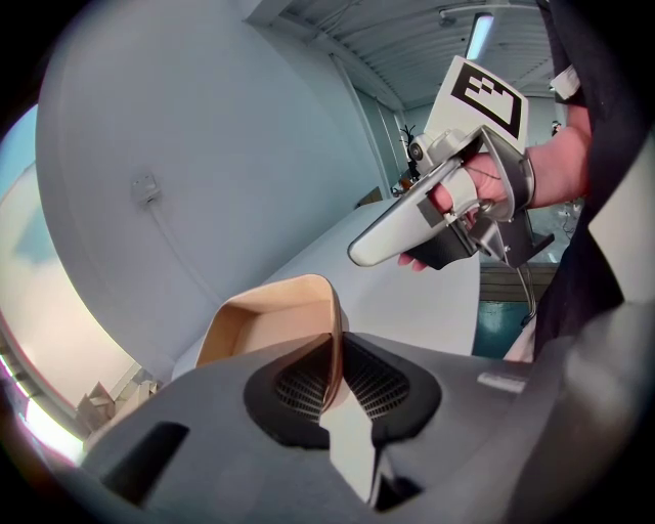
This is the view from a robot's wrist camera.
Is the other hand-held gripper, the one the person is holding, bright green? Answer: No, it's white and grey.
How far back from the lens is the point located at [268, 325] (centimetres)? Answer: Looks like 16.8 cm.
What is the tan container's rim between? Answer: The rim is between the two black fingers of your gripper.
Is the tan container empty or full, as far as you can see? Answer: It looks empty.
